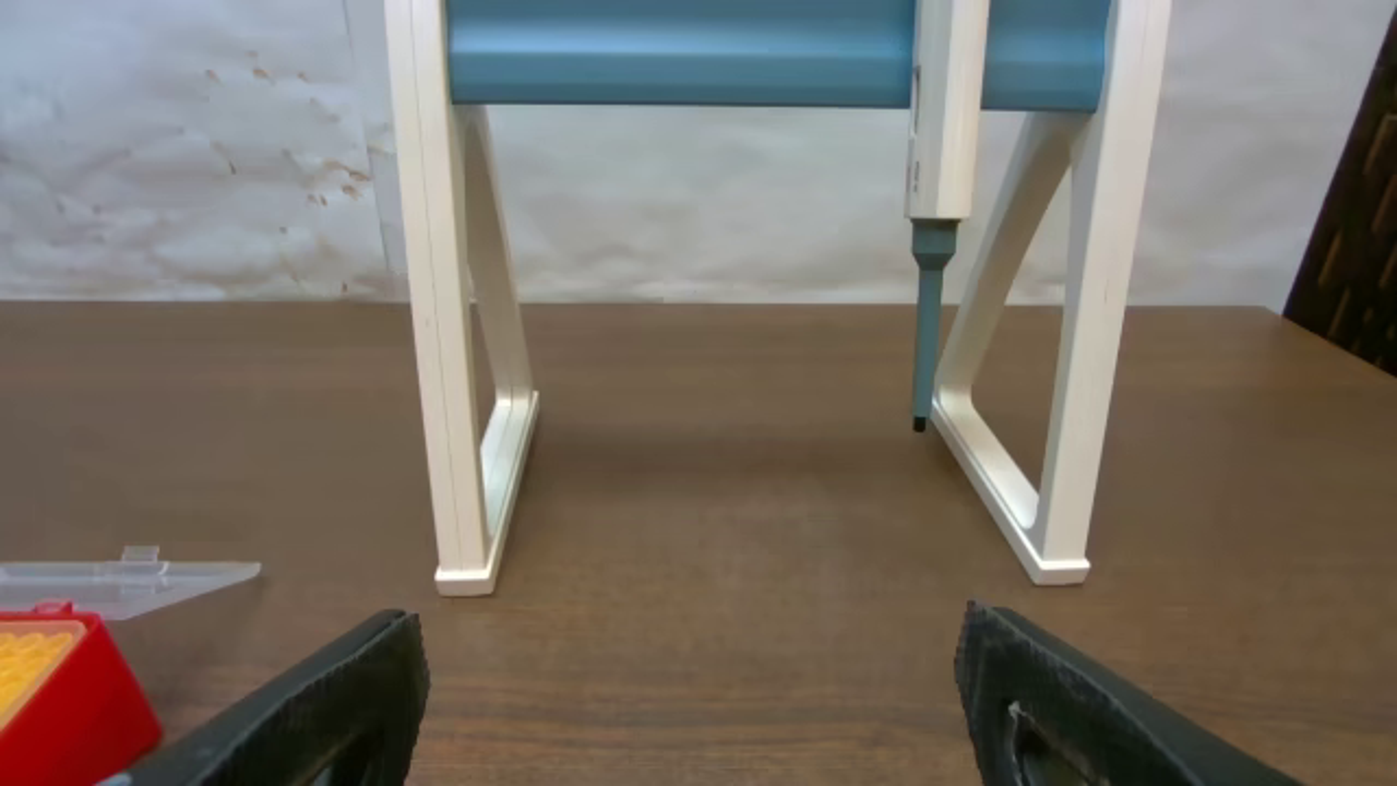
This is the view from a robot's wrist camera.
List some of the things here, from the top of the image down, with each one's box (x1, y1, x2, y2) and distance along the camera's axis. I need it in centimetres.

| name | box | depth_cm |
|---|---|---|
| clear plastic lid | [0, 546, 260, 620] | 33.2 |
| red plastic box | [0, 603, 162, 786] | 22.6 |

